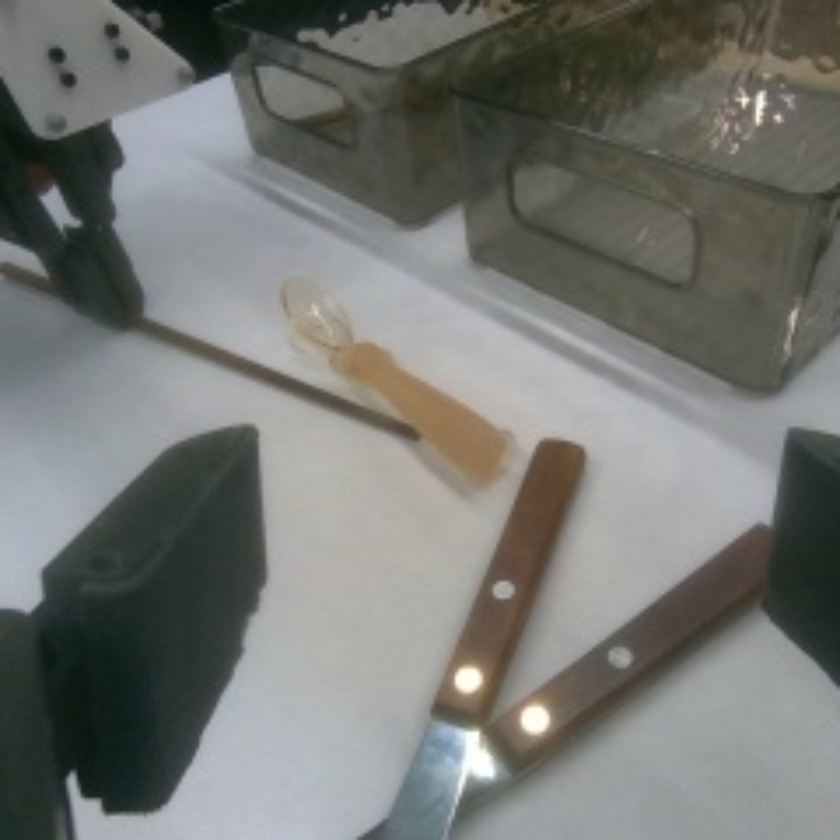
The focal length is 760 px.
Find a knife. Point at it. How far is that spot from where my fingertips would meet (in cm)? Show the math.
Where the fingertips would meet: pixel (507, 464), depth ≈ 11.2 cm
Knife: pixel (722, 586), depth ≈ 20.0 cm
Forward = object depth − fingertip depth = 20.0 − 11.2 = 8.8 cm
Right of the fingertips ≈ 6.4 cm
Down from the fingertips ≈ 3.7 cm
Distance = √(forward² + right² + down²) = √(8.8² + 6.4² + 3.7²) = 11.5 cm
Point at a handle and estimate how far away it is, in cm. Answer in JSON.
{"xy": [554, 474], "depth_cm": 23.5}
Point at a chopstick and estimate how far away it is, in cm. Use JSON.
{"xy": [12, 271], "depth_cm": 37.1}
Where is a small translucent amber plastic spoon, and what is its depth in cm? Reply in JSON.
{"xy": [467, 439], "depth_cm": 25.6}
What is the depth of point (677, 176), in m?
0.234
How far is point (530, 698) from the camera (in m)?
0.183
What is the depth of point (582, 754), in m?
0.183
